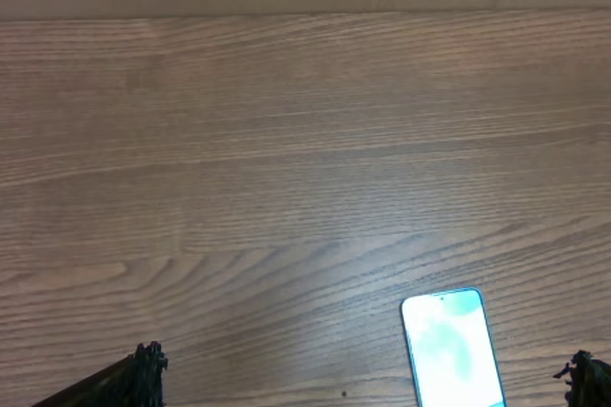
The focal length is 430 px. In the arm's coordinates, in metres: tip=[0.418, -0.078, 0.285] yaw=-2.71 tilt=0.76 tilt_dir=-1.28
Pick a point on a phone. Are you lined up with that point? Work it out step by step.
Phone: pixel (444, 316)
Spot straight below the gripper: (323, 360)
Offset right in the image: about 0.106 m
Offset up in the image: about 0.039 m
Image right, in the arm's axes = (cos(yaw), sin(yaw)) = (cos(-2.71), sin(-2.71)) = (-0.908, -0.418)
Image up, in the arm's axes = (-sin(yaw), cos(yaw)) = (0.418, -0.908)
Move = offset right * image right + offset up * image up = 0.106 * (-0.908, -0.418) + 0.039 * (0.418, -0.908) = (-0.080, -0.080) m
New position = tip + move = (0.418, -0.078) + (-0.080, -0.080) = (0.338, -0.158) m
Length of the move = sqrt((-0.080)^2 + (-0.080)^2) = 0.113 m
Lined up (within 0.02 m)? 0.113 >= 0.02, so no
